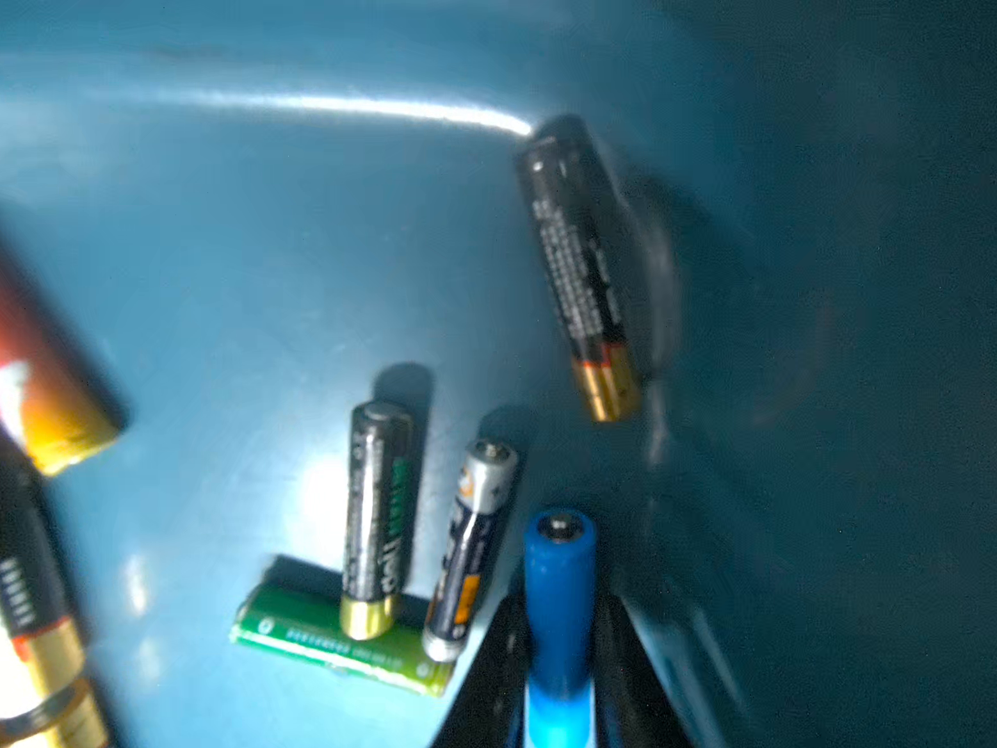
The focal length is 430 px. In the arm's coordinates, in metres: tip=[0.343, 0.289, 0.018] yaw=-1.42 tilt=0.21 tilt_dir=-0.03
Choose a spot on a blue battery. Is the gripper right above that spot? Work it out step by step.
Blue battery: pixel (559, 571)
Going straight down, the gripper lands at: (542, 624)
Gap right in the picture ≈ 0.002 m
Gap up in the picture ≈ 0.023 m
Picture right, in the arm's axes = (cos(yaw), sin(yaw)) = (cos(-1.42), sin(-1.42)) = (0.150, -0.989)
Picture up, in the arm's axes = (-sin(yaw), cos(yaw)) = (0.989, 0.150)
Move = gap right × picture right + gap up × picture up = 0.002 × (0.150, -0.989) + 0.023 × (0.989, 0.150) = (0.023, 0.001) m
New position = tip + move = (0.343, 0.289) + (0.023, 0.001) = (0.366, 0.290) m
Length of the move = √(0.023² + 0.001²) = 0.023 m
Lined up (within 0.02 m)? 0.023 ≥ 0.02, so no
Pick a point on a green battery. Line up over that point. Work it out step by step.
Green battery: pixel (340, 638)
Going straight down, the gripper lands at: (542, 624)
Gap right in the picture ≈ -0.040 m
Gap up in the picture ≈ 0.005 m, after correcting for the viewing angle (in raw pixels, the point is below the landing spot)
Picture right, in the arm's axes = (cos(yaw), sin(yaw)) = (cos(-1.42), sin(-1.42)) = (0.150, -0.989)
Picture up, in the arm's axes = (-sin(yaw), cos(yaw)) = (0.989, 0.150)
Move = gap right × picture right + gap up × picture up = -0.040 × (0.150, -0.989) + 0.005 × (0.989, 0.150) = (-0.001, 0.040) m
New position = tip + move = (0.343, 0.289) + (-0.001, 0.040) = (0.342, 0.329) m
Length of the move = √((-0.001)² + 0.040²) = 0.040 m
Lined up before the move (within 0.02 m)? 0.040 ≥ 0.02, so no
